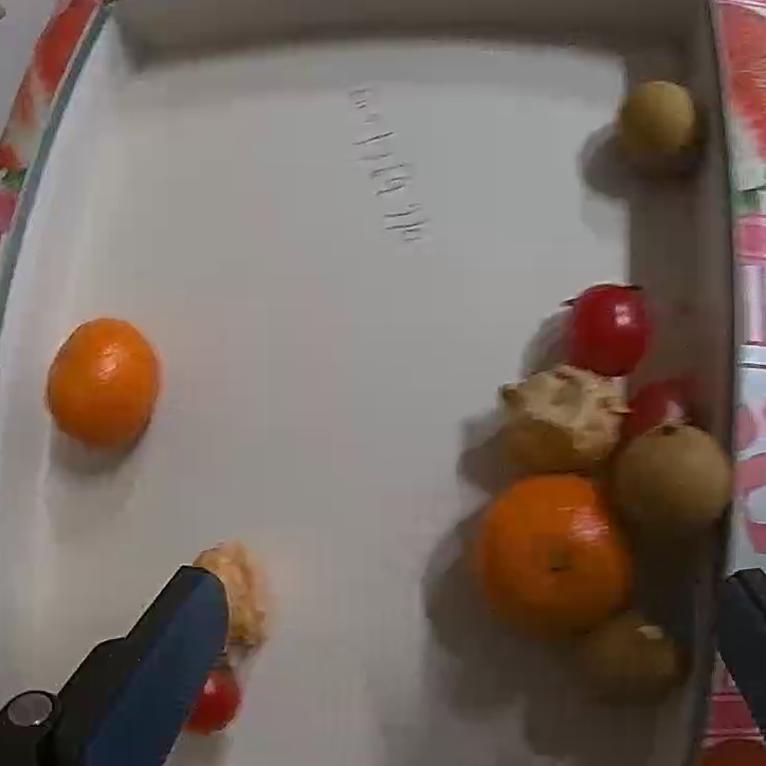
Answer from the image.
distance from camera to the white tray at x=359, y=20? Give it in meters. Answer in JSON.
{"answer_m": 0.194}

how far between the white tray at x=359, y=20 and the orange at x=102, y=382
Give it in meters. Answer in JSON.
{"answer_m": 0.143}

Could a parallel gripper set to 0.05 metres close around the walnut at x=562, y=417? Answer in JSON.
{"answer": true}

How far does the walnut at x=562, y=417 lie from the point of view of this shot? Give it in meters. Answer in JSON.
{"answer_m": 0.147}

